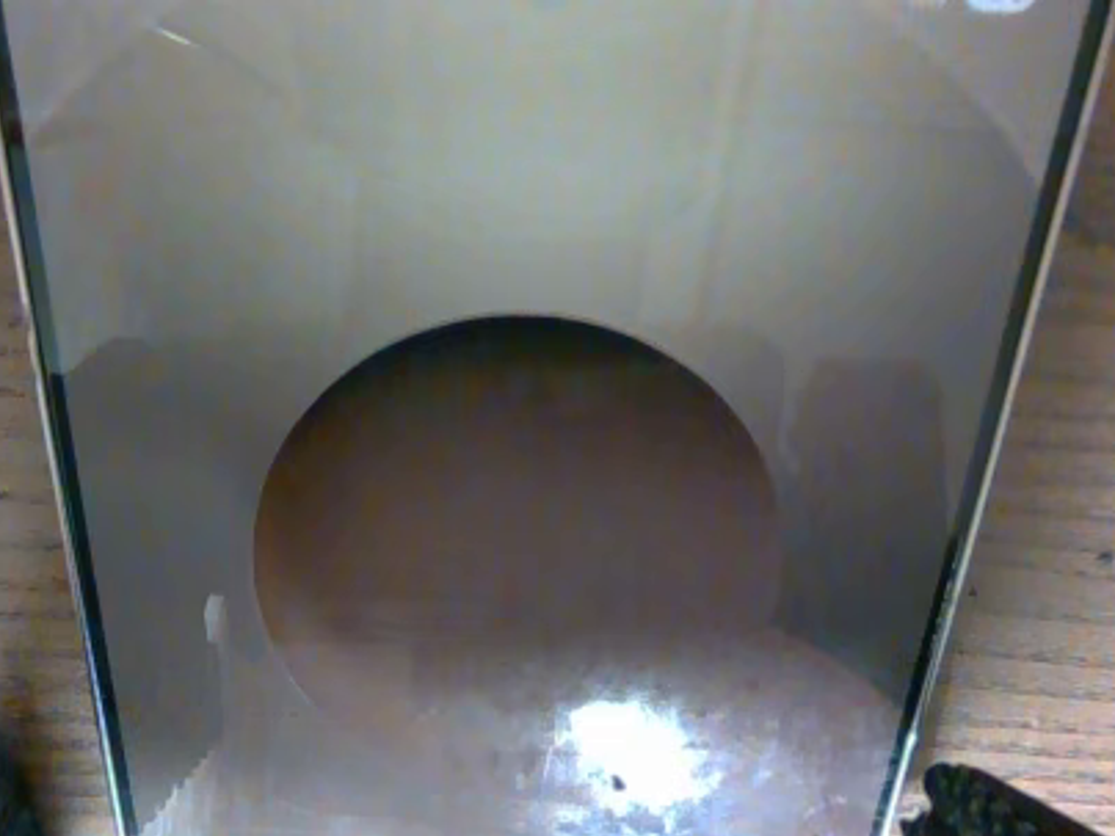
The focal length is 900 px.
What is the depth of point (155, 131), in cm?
6.9
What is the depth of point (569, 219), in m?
0.073
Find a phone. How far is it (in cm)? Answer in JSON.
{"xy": [534, 285], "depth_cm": 7.5}
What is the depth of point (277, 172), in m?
0.071
